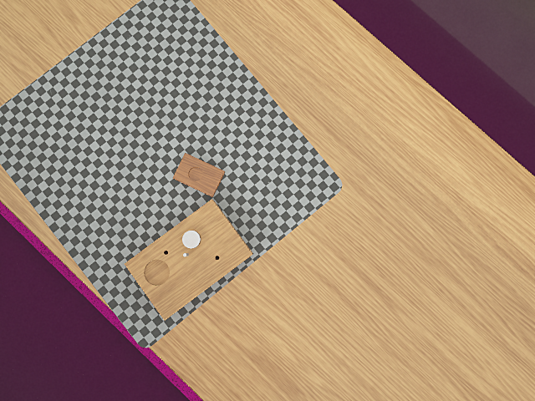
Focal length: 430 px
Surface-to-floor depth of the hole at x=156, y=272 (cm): 0.7 cm
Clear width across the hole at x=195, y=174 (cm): 2.4 cm
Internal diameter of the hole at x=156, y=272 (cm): 4.0 cm
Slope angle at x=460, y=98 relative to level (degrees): 90°
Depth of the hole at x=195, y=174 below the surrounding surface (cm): 0.4 cm
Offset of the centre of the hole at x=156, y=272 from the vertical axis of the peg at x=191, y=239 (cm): 7.5 cm
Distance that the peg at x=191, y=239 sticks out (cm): 1.1 cm
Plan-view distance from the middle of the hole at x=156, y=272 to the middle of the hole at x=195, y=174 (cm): 16.8 cm
